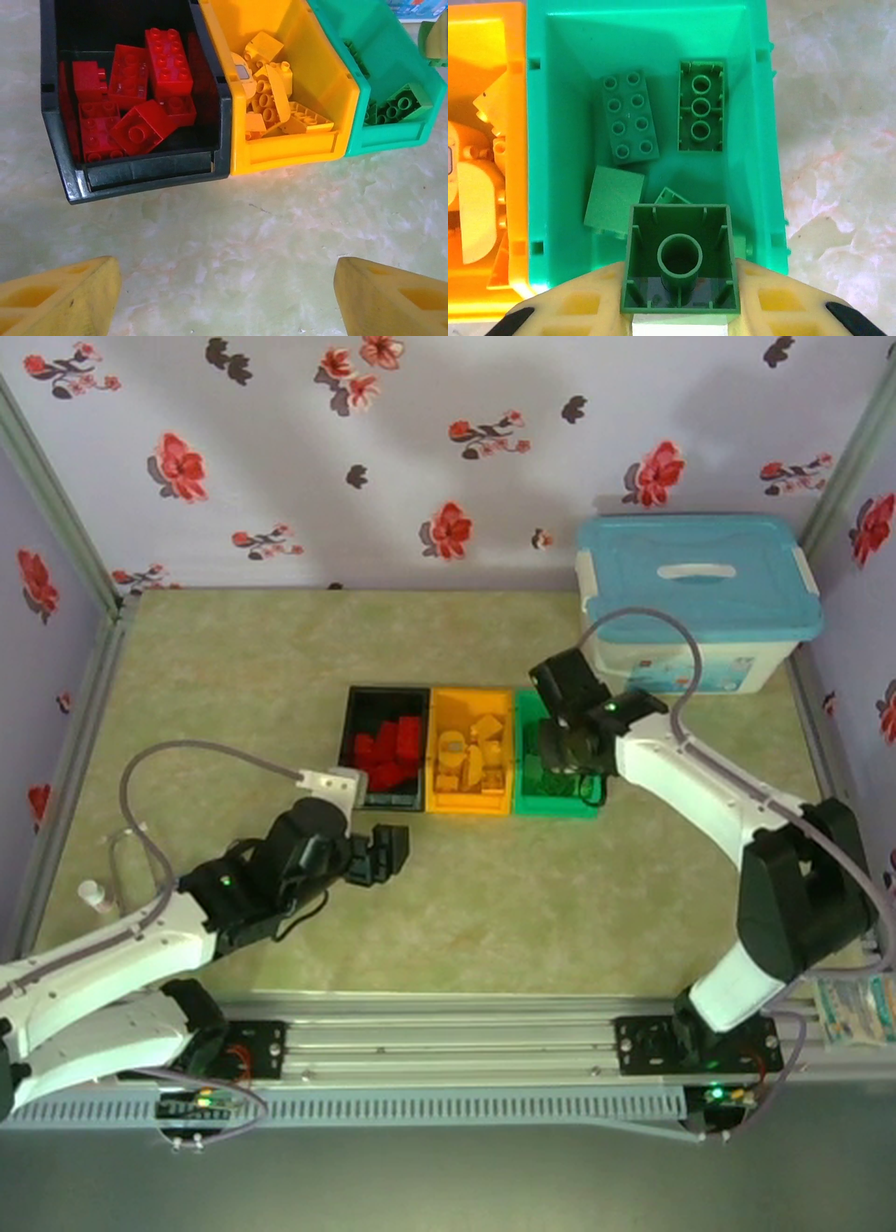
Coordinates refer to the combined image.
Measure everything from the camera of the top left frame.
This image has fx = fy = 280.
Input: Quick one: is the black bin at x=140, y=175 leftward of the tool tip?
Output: Yes
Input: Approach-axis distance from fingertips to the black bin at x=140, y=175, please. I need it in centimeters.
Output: I'd say 10.2cm.
